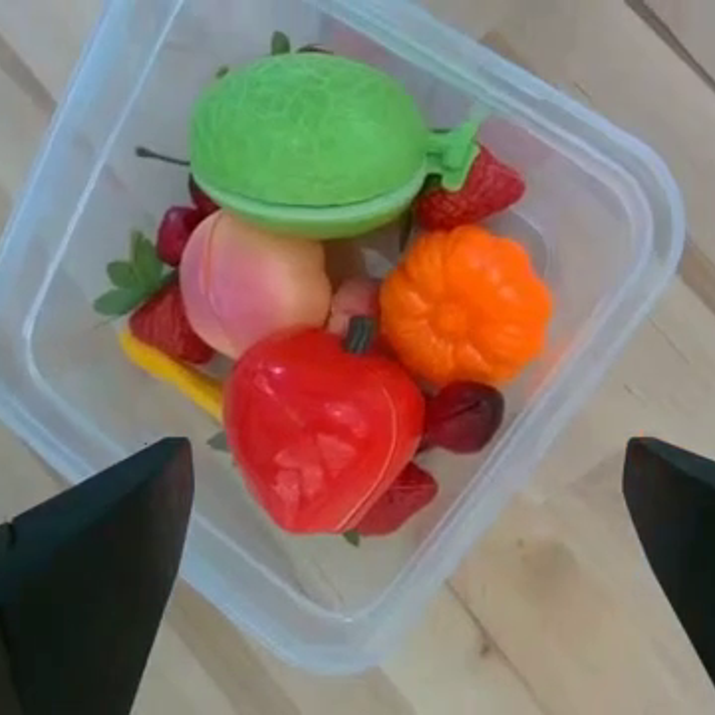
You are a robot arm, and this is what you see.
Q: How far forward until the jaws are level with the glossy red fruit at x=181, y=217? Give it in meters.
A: 0.140
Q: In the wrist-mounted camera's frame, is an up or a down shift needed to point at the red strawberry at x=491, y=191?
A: up
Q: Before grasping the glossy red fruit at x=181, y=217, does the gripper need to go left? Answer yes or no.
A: Yes
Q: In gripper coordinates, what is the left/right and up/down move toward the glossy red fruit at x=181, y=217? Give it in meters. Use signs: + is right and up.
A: -0.078, 0.020
